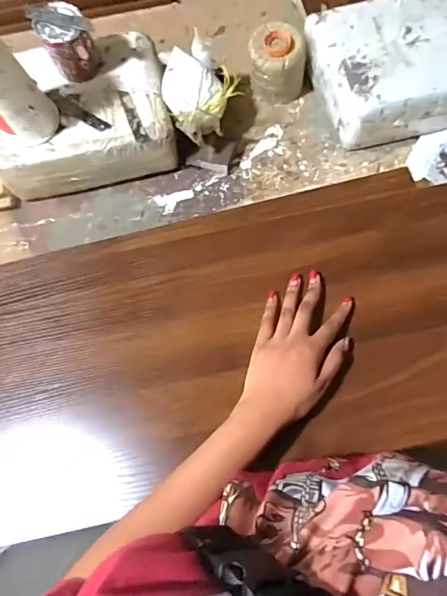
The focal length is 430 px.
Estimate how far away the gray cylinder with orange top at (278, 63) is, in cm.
70.7
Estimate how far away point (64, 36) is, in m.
0.576
